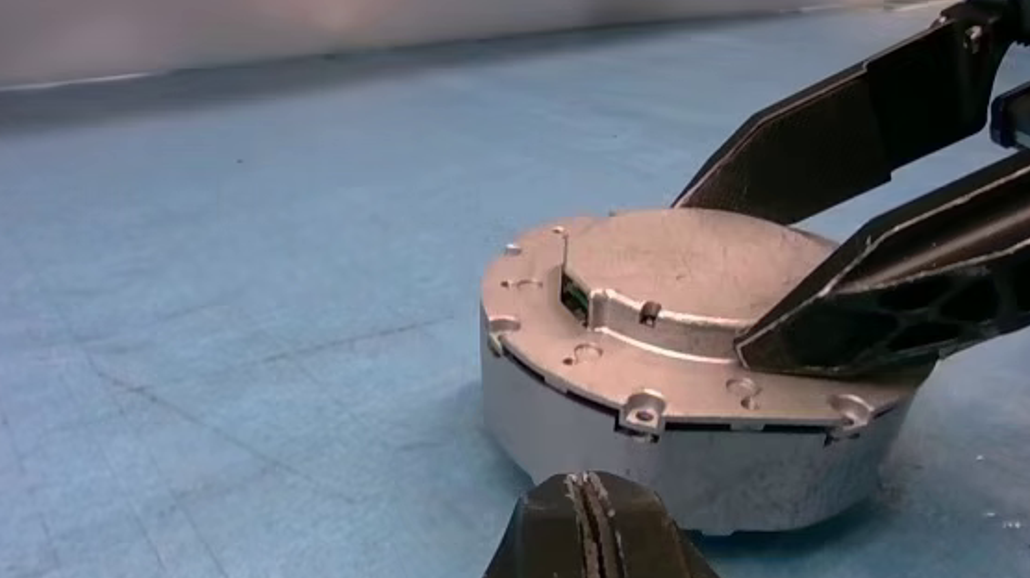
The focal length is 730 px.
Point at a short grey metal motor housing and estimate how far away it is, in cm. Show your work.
Pixel: (614, 315)
Edges: (483, 299), (899, 427)
Span in the image = √((899 − 483)² + (427 − 299)²) = 435 px
Real span ≈ 8.2 cm
Distance = focal length × real span / span in the image = 730 × 8.2 / 435 = 13.8 cm
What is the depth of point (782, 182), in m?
0.17
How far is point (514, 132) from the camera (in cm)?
37.6
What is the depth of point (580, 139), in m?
0.37
